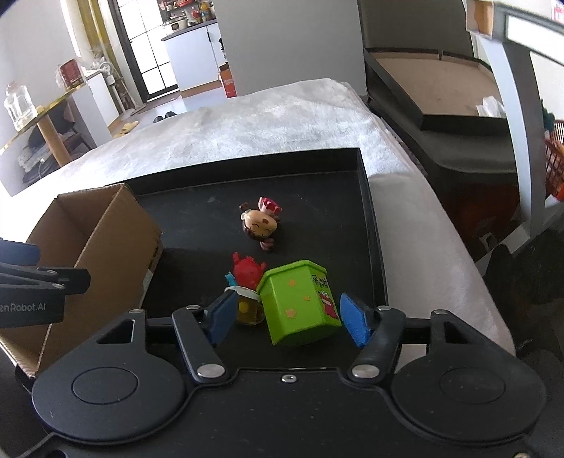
<question>Give me the width of the green box, please. Measure in mm.</question>
<answer>48</answer>
<question>what depth is the green box at
Measure in mm.</question>
<answer>162</answer>
